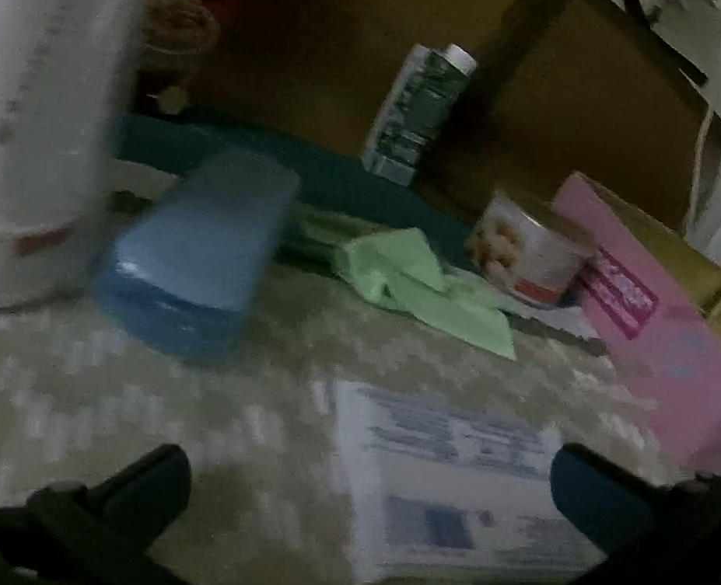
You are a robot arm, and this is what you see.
Prompt: Where along the depth axis is the point at column 712, row 315, counting from the camera (millimetres)?
Response: 607 mm

Prompt: What is the distance between the camera and the point at column 180, row 434 (millimetres)?
Response: 162 mm

Prompt: Work out which of the point at column 61, row 182 and the point at column 498, row 213 is closer to the camera.
Response: the point at column 61, row 182

Prompt: Which would the camera see as farther away: the point at column 456, row 171 or the point at column 641, row 430?
Response: the point at column 456, row 171

Prompt: Depth reading at the point at column 335, row 274 (millimetres)?
Response: 283 mm

Prompt: I need the actual distance from the point at column 61, row 182 to the point at column 712, row 315, not the on-screen one. [millimetres]
Response: 687 mm

